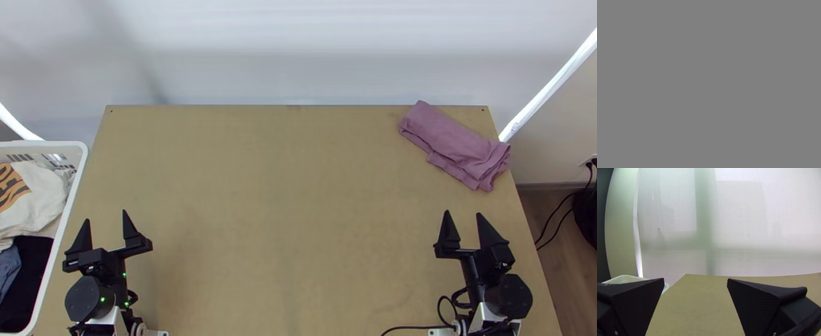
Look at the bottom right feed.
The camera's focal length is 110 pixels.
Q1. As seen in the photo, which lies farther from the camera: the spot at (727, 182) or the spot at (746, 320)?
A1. spot at (727, 182)

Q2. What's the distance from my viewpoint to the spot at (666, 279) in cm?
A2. 68.7

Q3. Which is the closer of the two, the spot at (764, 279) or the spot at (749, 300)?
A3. spot at (749, 300)

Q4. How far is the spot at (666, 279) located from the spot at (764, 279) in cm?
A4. 61.3

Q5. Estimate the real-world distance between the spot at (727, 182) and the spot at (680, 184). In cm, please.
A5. 29.4

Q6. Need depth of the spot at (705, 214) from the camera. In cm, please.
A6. 58.7

